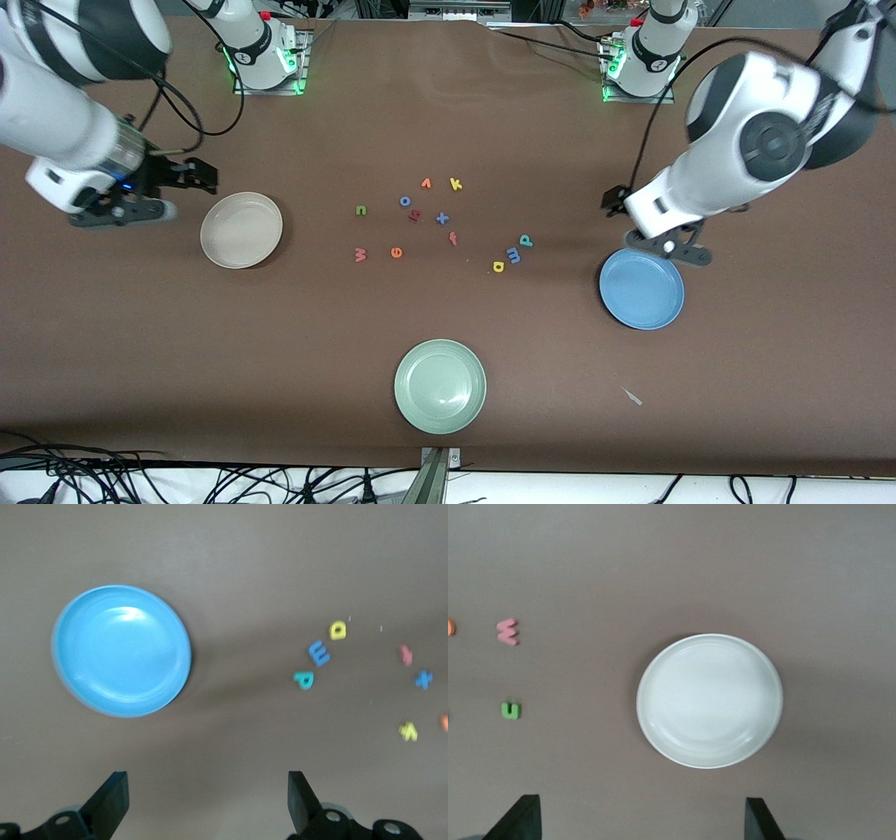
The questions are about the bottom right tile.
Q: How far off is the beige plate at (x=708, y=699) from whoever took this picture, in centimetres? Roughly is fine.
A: It's about 50 centimetres away.
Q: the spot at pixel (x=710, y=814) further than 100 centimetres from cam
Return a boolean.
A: false
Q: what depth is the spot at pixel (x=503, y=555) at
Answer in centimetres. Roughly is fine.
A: That's 45 centimetres.
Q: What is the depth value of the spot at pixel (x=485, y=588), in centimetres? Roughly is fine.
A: About 46 centimetres from the camera.
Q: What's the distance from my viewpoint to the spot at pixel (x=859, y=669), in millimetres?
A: Around 491 millimetres.
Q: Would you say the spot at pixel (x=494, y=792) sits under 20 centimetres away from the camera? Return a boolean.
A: false
